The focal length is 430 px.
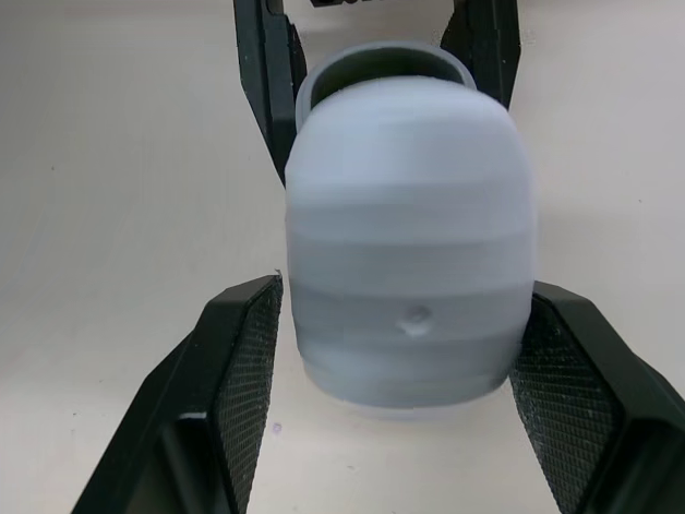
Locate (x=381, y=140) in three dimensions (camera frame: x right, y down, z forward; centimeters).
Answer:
(0.6, -1.9, 6.9)

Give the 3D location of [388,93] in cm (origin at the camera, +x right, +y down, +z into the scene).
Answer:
(0.8, -2.8, 7.2)

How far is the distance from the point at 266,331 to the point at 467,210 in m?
0.045

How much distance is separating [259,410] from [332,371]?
15 mm

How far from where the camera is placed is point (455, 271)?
71 mm

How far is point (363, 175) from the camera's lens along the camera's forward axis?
0.225ft

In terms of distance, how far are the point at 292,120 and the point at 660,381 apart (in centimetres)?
9.2

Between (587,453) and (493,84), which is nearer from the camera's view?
(587,453)

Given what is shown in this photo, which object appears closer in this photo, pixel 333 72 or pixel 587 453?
pixel 587 453

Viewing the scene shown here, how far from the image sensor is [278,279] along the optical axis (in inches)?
4.14

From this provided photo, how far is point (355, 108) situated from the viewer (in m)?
0.072

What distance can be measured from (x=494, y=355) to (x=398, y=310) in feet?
0.066

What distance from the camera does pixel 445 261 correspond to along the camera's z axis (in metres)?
0.070

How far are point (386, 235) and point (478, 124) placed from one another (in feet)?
0.079

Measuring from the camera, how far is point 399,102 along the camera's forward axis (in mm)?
71

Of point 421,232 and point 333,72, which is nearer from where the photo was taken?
point 421,232

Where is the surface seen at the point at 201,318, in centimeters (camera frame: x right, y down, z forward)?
(-2.4, 1.1, 7.4)

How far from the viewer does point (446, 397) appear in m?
0.076

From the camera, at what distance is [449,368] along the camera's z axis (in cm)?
7.5

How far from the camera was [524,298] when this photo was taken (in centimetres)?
7.6
